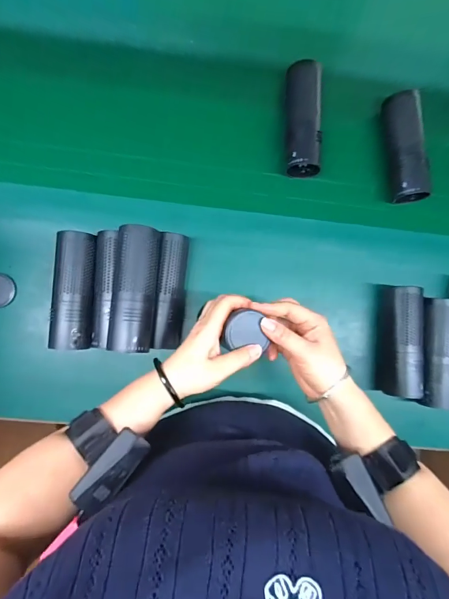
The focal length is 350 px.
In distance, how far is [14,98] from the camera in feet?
2.515

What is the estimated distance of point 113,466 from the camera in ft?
0.970

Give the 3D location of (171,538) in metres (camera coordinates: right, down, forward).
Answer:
(-0.026, 0.119, 0.175)

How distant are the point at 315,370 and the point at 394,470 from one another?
115mm

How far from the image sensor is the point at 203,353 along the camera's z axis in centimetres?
37.3

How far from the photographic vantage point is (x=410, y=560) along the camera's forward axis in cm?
18.7

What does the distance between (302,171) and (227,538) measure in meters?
0.511

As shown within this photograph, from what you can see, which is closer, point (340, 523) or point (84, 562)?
point (84, 562)

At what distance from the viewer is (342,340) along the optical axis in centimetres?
56.3

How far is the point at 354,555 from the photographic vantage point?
18.3 cm

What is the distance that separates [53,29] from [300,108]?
0.573m

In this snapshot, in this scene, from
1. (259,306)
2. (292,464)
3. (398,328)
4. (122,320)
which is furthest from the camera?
(398,328)

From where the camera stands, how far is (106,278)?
486 mm

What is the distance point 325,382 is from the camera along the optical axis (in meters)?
0.369

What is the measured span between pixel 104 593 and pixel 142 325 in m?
0.317

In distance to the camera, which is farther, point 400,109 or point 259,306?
point 400,109

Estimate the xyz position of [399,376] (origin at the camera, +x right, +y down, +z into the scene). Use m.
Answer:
(0.262, 0.116, 0.527)

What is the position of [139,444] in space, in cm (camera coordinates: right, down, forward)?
(-7.4, 12.6, 30.5)

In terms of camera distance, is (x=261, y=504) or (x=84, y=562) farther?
(x=261, y=504)

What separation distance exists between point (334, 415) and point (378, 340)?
8.67 inches

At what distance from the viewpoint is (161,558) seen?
16.6 cm

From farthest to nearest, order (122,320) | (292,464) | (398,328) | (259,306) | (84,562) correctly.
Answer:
(398,328), (122,320), (259,306), (292,464), (84,562)

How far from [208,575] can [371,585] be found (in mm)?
82
